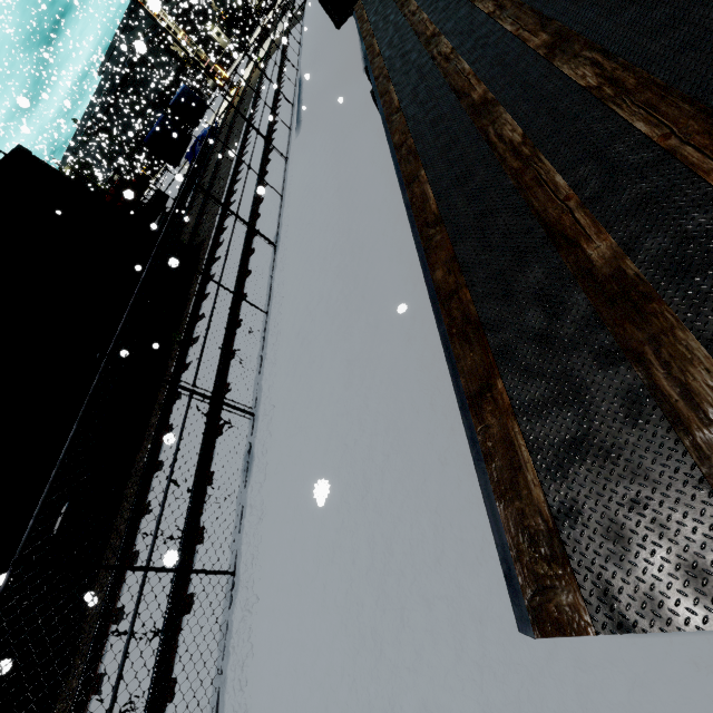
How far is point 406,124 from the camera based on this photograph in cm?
342

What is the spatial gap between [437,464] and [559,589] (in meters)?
2.22

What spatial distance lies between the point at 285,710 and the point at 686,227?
434cm

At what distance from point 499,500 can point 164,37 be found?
77076 millimetres

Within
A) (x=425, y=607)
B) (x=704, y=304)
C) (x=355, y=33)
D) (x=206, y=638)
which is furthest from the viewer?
(x=355, y=33)

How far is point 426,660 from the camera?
105 inches

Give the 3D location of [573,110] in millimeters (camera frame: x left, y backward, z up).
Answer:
(-1268, -2086, 1437)

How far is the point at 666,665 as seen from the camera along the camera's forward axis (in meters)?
1.99

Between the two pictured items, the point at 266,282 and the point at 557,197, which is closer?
the point at 557,197

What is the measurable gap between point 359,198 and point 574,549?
6837 mm

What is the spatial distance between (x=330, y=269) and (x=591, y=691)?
5662mm

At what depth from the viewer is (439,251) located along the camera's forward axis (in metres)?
2.31

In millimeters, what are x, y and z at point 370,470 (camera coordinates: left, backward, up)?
(-144, -3693, -1183)

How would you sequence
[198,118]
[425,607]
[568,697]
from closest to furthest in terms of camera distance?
[568,697], [425,607], [198,118]

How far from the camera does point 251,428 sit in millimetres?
5250

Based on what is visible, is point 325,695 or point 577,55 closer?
point 577,55

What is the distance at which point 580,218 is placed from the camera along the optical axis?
1.73 metres

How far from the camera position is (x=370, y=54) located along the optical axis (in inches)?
203

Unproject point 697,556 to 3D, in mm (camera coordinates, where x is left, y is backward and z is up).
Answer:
(-982, -1025, -575)

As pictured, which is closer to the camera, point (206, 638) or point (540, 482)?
point (540, 482)

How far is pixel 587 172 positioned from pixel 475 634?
10.2 ft

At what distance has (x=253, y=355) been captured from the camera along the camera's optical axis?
6191 mm

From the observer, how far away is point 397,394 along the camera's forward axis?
4.01 m
